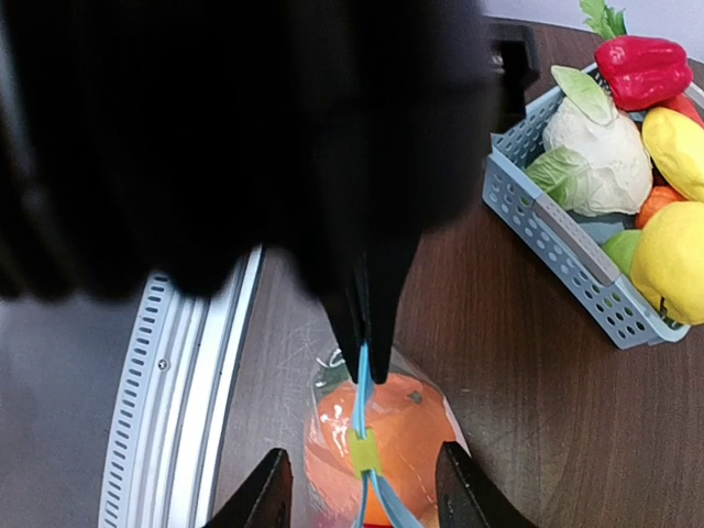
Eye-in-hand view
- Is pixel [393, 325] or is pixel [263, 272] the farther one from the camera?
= pixel [263, 272]
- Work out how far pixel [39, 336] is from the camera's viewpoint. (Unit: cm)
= 35.0
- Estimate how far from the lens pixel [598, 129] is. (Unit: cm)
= 25.5
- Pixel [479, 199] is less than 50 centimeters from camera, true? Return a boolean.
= true
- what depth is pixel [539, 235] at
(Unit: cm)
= 27.9
